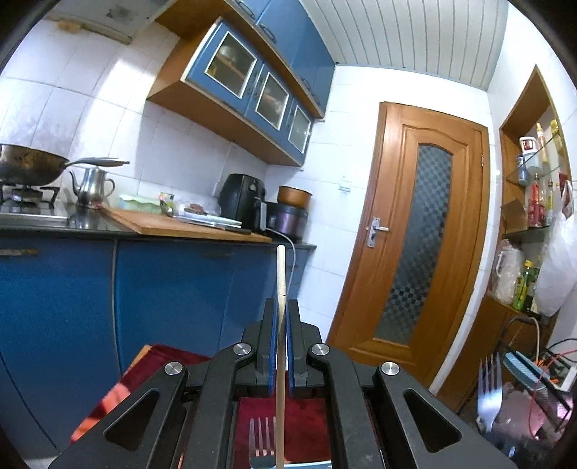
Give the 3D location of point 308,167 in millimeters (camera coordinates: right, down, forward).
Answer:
(178, -577, 1550)

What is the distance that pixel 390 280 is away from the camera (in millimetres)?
1228

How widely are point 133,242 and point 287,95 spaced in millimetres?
1204

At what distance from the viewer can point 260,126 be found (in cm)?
102.1

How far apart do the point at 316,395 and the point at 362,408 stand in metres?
0.022

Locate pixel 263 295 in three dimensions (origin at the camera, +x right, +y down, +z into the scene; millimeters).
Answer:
(-103, 244, 1109)

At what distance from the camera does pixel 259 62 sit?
84.0 cm

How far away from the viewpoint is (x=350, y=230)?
1.412m

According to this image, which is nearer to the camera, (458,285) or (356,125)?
(458,285)

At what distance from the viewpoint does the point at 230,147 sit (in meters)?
1.288

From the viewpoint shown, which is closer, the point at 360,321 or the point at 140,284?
the point at 140,284

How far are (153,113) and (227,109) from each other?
373mm

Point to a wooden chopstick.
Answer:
[280,289]

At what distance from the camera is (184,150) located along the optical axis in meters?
1.010

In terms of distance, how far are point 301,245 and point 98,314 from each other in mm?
1091

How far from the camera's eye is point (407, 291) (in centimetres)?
119.7

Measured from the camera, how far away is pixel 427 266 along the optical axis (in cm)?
115.2

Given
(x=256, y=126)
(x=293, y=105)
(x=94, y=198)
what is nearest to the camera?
(x=94, y=198)
